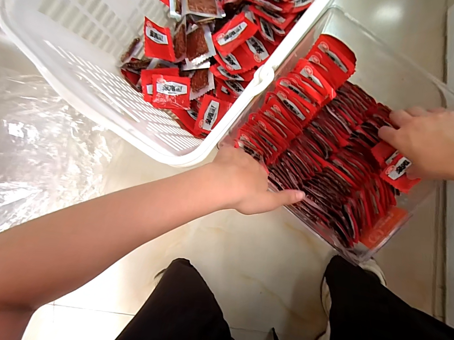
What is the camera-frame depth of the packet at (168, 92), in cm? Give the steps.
Edge pixels: (152, 92), (190, 92)
Physical size parallel to the image plane: about 7.2 cm
Apparent size = 190 - 152 = 38 px
Focal length: about 220 px
Distance = focal length * physical size / apparent size = 220 * 7.2 / 38 = 41.7 cm
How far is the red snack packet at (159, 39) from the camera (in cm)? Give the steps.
Edge pixels: (148, 18), (148, 57)
Physical size parallel to the image plane: about 6.9 cm
Apparent size = 57 - 18 = 39 px
Distance = focal length * physical size / apparent size = 220 * 6.9 / 39 = 38.9 cm
